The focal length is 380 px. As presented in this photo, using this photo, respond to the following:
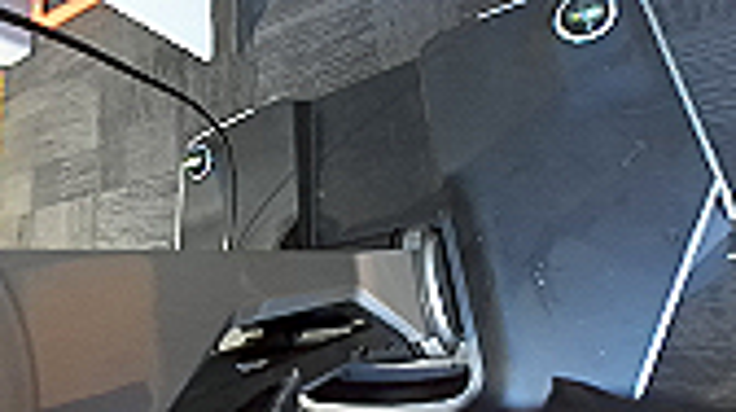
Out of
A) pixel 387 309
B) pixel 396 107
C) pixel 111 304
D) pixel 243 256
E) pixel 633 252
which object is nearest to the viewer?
pixel 111 304

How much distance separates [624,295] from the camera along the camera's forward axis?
0.329 m

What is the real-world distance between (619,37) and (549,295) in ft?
0.857

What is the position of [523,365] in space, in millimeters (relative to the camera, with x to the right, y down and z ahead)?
(153, 144, 351)

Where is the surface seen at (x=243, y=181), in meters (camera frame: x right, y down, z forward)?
(-0.167, -0.040, 0.560)

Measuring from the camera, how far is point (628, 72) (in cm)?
36.3

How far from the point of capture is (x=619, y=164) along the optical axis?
0.352 metres

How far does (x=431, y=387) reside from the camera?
1.293ft

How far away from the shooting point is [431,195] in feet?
1.482

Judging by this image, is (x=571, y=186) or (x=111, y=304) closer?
(x=111, y=304)

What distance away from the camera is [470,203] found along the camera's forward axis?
15.91 inches

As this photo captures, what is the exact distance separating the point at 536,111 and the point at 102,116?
47.65 inches

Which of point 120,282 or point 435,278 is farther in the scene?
point 435,278

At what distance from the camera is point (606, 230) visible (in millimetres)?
345

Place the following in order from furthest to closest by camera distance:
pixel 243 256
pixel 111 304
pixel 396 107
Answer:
pixel 396 107, pixel 243 256, pixel 111 304

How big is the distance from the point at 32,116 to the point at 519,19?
1.547 m

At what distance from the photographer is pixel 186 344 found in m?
0.134

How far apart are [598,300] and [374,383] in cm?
24.9

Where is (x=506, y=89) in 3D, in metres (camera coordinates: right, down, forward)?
(0.161, -0.130, 0.414)

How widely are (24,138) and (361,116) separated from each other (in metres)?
1.380

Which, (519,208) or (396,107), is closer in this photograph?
(519,208)

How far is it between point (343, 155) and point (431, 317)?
28.1 centimetres

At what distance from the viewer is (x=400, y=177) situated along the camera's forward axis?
478 millimetres
